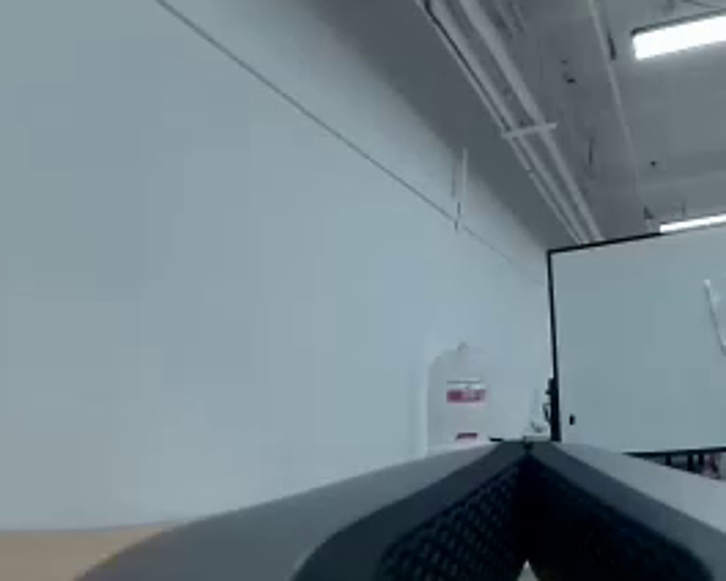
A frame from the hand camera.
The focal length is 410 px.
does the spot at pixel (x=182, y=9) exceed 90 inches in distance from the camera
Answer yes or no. no
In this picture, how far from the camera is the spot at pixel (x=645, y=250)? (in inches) 51.0 inches
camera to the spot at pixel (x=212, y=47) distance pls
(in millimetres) 1204 millimetres
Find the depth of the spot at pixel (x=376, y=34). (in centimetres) 185.9 centimetres
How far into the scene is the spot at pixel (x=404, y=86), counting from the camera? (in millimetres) 2026 millimetres
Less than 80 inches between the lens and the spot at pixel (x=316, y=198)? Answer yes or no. yes
